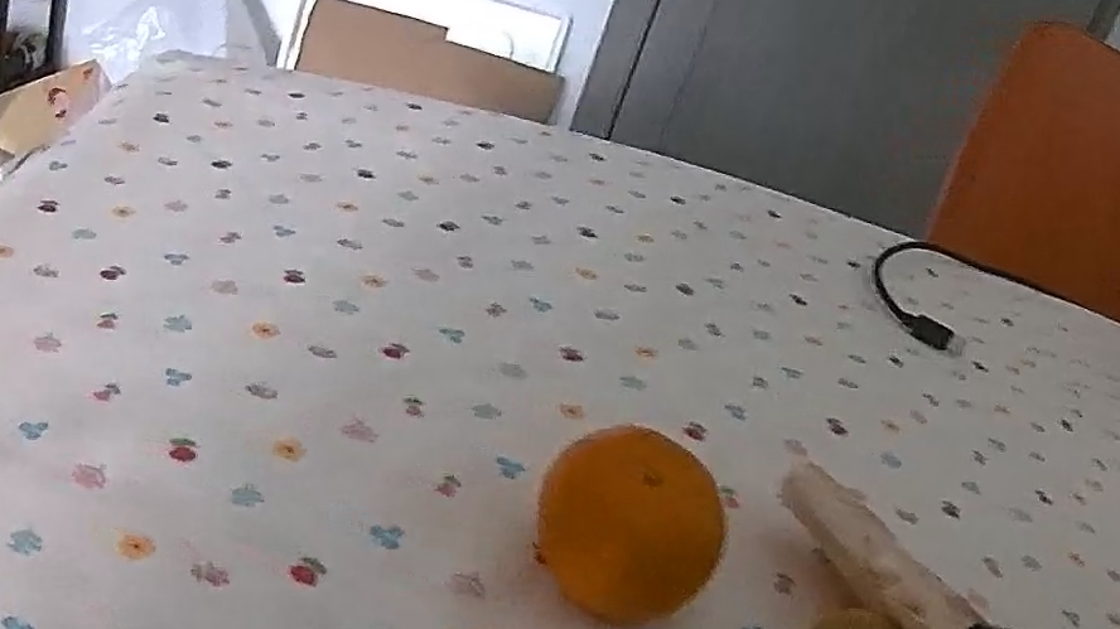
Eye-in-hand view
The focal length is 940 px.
Prompt: Judging by the image, how wide do you think the orange at [632, 526] is? Measure in cm.
Response: Roughly 4.1 centimeters.

Prompt: What's the distance from my viewpoint to the orange at [632, 526]? Measure in cm.
Response: 19.5 centimeters from the camera.

